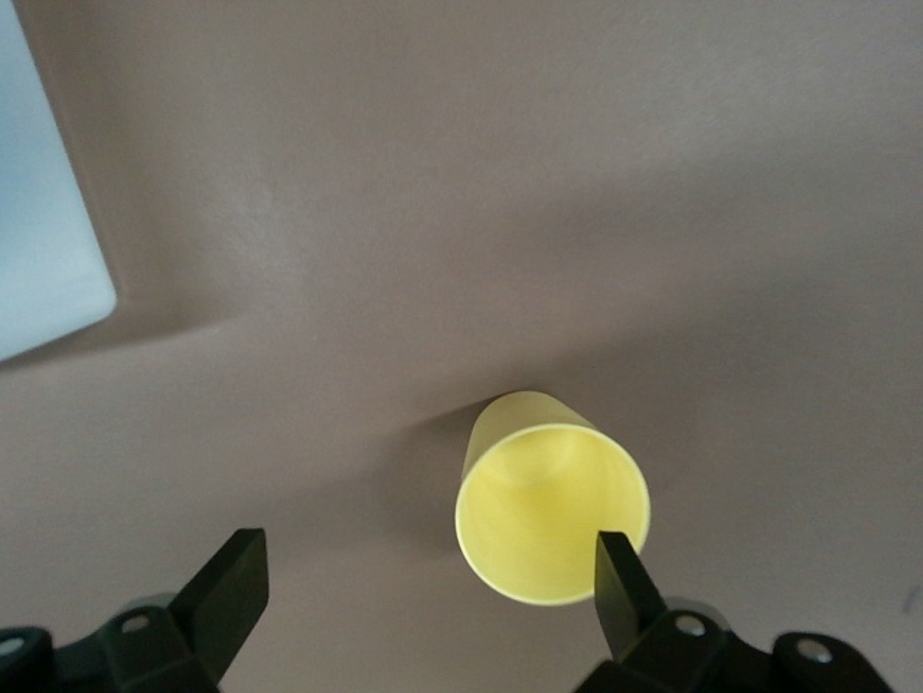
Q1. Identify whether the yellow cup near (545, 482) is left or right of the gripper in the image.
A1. right

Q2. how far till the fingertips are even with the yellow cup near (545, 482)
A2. 13.1 cm

